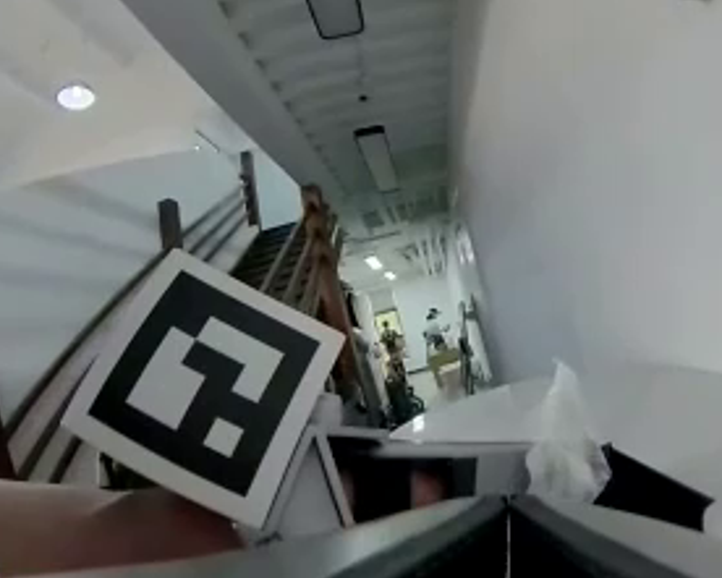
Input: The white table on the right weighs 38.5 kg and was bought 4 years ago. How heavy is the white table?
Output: 38.5 kg
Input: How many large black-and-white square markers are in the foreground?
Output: There is one.
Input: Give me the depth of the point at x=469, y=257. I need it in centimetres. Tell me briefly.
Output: Maybe 323 centimetres.
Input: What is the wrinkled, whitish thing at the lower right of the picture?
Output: It looks like a crumpled piece of thin, translucent material, such as a tissue or plastic bag.
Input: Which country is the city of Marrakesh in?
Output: Marrakesh is in Morocco.
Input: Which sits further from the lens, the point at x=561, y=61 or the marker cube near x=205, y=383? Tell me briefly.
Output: Farther: the point at x=561, y=61
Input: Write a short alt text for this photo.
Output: A tilted wide-angle view of a white-walled indoor space with a staircase and a black-and-white marker in the foreground.
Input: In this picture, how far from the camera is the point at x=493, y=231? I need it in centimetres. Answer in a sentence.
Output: I'd say 214 centimetres.
